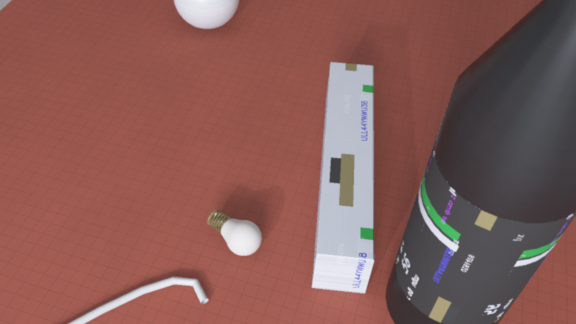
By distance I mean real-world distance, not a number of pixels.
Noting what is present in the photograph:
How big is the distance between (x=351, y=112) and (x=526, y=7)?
313 millimetres

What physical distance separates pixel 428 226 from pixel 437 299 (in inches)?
2.11

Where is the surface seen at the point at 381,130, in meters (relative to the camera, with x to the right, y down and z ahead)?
(0.083, -0.028, 0.509)

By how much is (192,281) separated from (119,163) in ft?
0.440

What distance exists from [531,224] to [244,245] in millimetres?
201

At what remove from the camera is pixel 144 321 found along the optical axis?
1.256 feet

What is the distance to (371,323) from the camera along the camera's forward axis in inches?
15.28

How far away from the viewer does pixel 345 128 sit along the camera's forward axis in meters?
0.447

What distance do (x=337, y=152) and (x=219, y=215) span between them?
0.099 m

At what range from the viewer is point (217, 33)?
1.951 ft

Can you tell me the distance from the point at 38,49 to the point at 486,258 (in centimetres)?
47.6

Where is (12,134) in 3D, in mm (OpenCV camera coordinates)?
(-239, -24, 491)

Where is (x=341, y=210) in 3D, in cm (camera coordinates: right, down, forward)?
(3.7, 3.3, 39.5)

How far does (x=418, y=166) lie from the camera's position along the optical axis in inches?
19.03

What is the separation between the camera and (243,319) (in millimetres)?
386

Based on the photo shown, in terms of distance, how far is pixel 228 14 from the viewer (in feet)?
1.878

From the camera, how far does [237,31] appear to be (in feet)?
1.964

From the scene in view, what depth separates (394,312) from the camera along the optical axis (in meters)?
0.384
